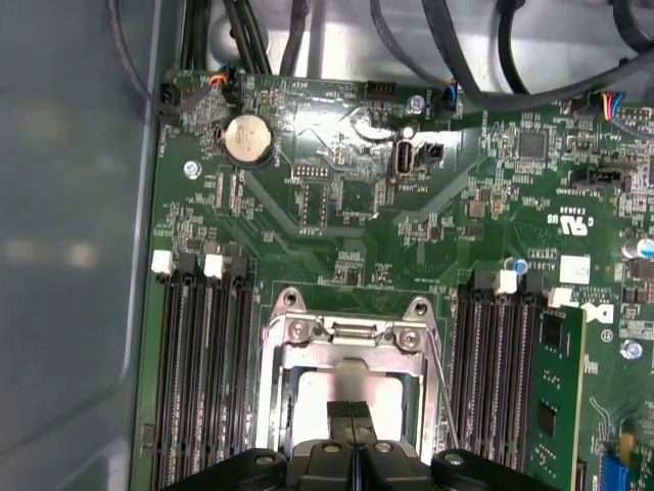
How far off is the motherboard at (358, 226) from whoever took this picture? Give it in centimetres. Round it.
From where the picture was taken, the motherboard at (358, 226) is about 17 centimetres away.
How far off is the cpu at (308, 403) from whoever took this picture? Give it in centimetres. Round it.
From where the picture was taken, the cpu at (308, 403) is about 16 centimetres away.
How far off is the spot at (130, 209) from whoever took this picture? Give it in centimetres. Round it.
From where the picture was taken, the spot at (130, 209) is about 16 centimetres away.
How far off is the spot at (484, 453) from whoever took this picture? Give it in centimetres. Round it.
From where the picture was taken, the spot at (484, 453) is about 17 centimetres away.
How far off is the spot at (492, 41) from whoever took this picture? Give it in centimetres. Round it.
From where the picture was taken, the spot at (492, 41) is about 19 centimetres away.
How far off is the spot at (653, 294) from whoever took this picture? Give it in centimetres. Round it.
From where the picture was taken, the spot at (653, 294) is about 17 centimetres away.
